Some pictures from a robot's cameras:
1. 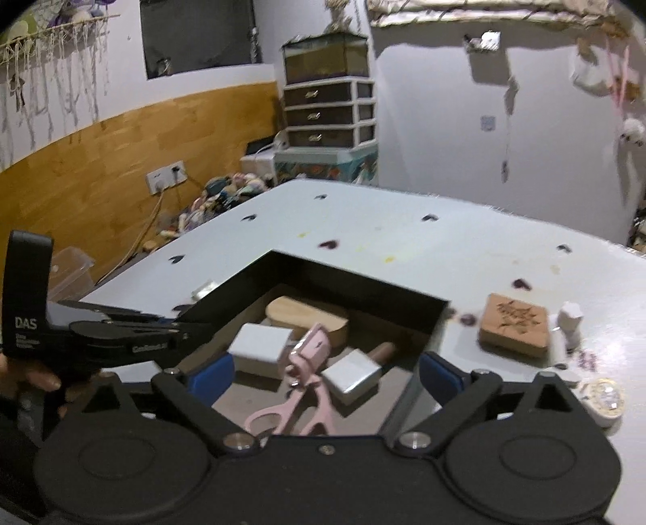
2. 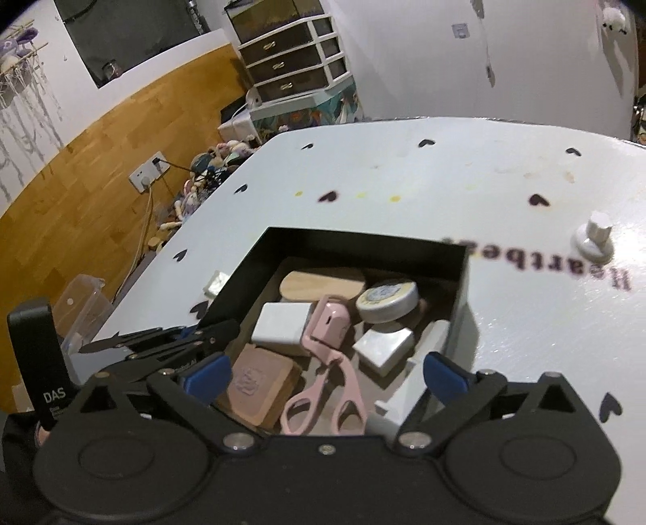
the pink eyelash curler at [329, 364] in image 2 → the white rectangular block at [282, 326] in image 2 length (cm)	6
